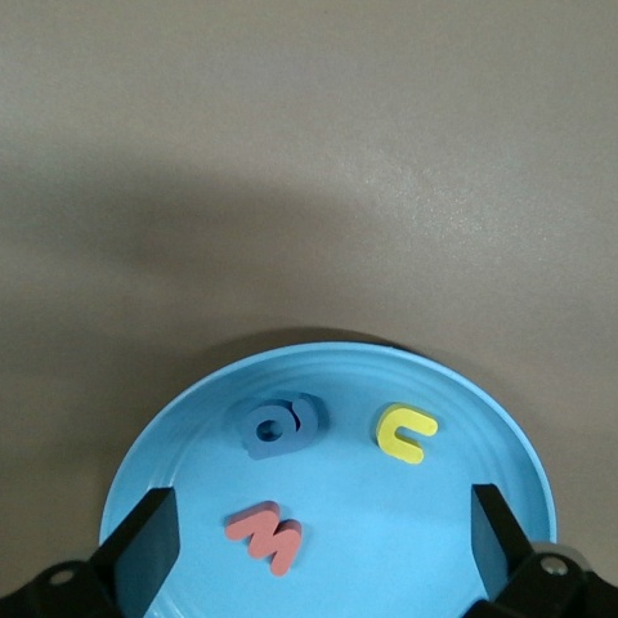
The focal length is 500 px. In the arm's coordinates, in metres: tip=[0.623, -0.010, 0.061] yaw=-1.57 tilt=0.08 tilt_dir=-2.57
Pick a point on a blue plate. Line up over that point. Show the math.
Blue plate: at (385, 522)
Going straight down, the gripper lands at: (326, 421)
Gap right in the image ≈ 0.026 m
Gap up in the image ≈ -0.052 m
Image right, in the arm's axes = (cos(yaw), sin(yaw)) = (cos(-1.57), sin(-1.57)) = (0.001, -1.000)
Image up, in the arm's axes = (-sin(yaw), cos(yaw)) = (1.000, 0.001)
Move = gap right * image right + gap up * image up = 0.026 * (0.001, -1.000) + (-0.052) * (1.000, 0.001) = (-0.052, -0.026) m
Goal = tip + move = (0.623, -0.010) + (-0.052, -0.026) = (0.571, -0.036) m
Distance to move = sqrt((-0.052)^2 + (-0.026)^2) = 0.058 m
Lined up already (within 0.02 m)? 0.058 >= 0.02, so no
